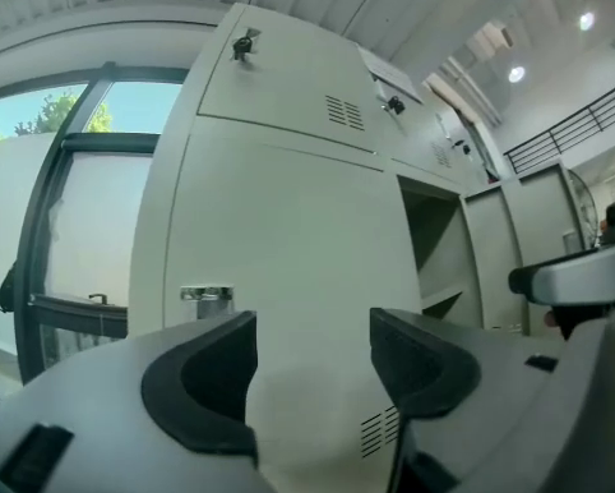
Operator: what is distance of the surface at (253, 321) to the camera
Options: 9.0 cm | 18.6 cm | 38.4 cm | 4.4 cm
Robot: 9.0 cm
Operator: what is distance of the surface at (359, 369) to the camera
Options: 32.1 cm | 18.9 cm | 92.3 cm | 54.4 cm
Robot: 18.9 cm
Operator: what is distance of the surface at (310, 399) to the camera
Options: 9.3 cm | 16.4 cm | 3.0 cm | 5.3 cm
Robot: 16.4 cm
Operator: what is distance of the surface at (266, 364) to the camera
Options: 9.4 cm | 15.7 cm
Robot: 15.7 cm
